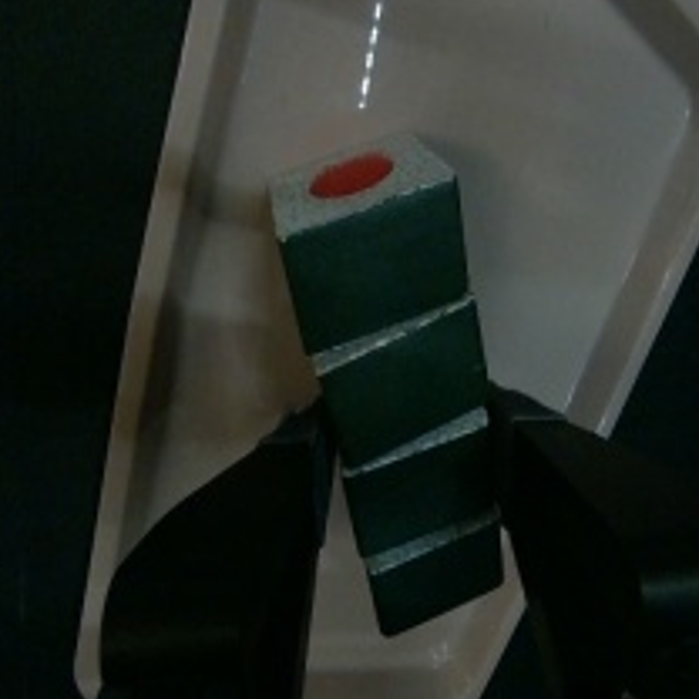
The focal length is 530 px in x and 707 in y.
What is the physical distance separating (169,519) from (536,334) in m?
0.125

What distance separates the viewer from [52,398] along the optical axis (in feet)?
0.487

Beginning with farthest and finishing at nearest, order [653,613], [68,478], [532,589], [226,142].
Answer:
[68,478] → [226,142] → [532,589] → [653,613]

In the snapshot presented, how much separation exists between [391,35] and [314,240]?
4.9 centimetres

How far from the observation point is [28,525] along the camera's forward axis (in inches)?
6.35

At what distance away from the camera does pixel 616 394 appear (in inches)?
6.70

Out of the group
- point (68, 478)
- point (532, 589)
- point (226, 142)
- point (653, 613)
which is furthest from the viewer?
point (68, 478)

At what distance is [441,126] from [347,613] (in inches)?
5.39

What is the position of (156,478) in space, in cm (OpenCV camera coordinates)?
(-5.9, 2.9, 16.3)

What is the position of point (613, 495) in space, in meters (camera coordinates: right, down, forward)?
(0.043, 0.018, 0.083)

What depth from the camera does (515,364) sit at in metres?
0.173

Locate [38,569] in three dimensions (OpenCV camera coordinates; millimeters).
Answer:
(-96, 51, 167)

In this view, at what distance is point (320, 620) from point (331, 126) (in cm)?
13.5

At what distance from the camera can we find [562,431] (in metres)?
0.106

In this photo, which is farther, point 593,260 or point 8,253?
point 593,260

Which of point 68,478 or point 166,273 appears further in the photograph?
point 68,478

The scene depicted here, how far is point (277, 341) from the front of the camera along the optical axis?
15.4 centimetres

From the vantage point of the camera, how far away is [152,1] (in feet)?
0.392

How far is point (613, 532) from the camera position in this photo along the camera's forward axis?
7.6 centimetres

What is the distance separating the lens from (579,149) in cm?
15.0

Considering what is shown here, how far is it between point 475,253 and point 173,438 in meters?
0.099

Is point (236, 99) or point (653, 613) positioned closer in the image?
point (653, 613)

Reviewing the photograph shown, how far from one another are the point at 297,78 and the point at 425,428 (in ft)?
0.234
